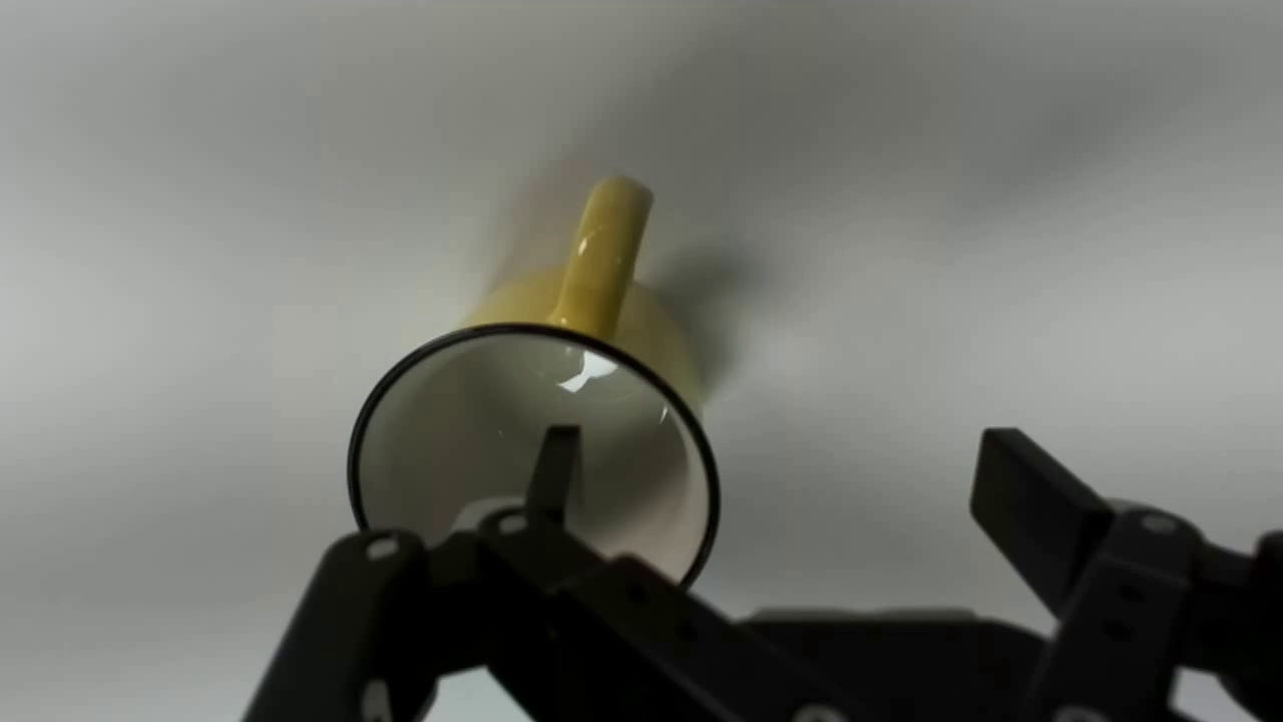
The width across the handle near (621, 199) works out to 1.6 cm.
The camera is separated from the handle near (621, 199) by 18.7 cm.
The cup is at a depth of 26.4 cm.
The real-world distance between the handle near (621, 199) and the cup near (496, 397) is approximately 10.6 cm.
